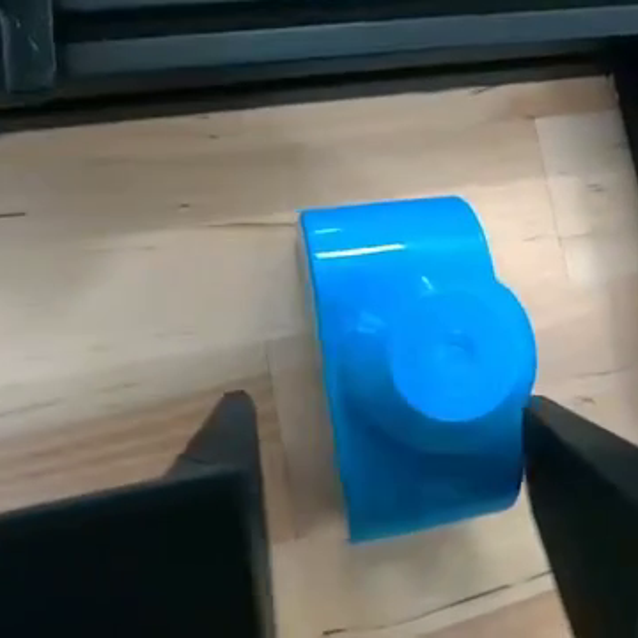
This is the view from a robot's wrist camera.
**Before the grasp: does the blue block at (412, 362) fit within a 0.01 m grip aperture?**
Nope

**Please tell me how long the blue block at (412, 362) is. Answer in a sentence.**
It's 0.058 m long.

**Depth reading at the blue block at (412, 362)? Answer in a sentence.**
I'd say 0.080 m.

